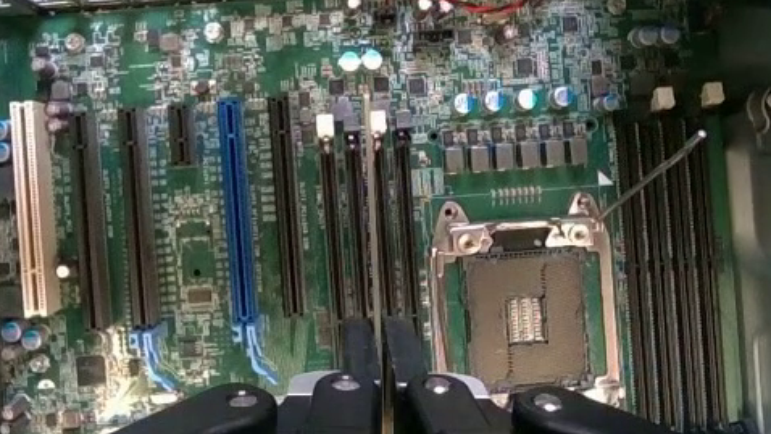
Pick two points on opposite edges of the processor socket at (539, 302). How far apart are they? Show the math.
Physical size ~ 7.8 cm
Edge pixels: (431, 309), (615, 298)
Apparent size = sqrt((615 - 431)**2 + (309 - 298)**2) = 184 px
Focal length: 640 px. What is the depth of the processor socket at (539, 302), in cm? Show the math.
Depth = focal length * physical size / apparent size = 640 * 7.8 / 184 = 27.1 cm
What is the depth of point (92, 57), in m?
0.267
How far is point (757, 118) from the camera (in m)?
0.250
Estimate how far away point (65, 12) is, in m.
0.268
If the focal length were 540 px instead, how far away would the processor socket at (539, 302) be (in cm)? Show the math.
Depth = focal length * physical size / apparent size = 540 * 7.8 / 184 = 22.9 cm
